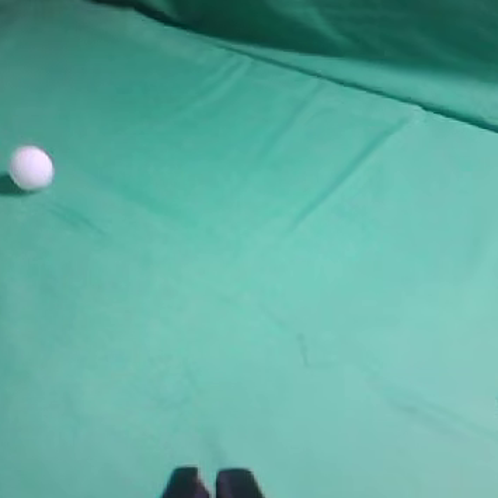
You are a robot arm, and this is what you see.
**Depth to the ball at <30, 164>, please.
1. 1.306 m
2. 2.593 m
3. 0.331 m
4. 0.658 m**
4

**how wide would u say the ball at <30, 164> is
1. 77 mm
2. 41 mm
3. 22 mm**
2

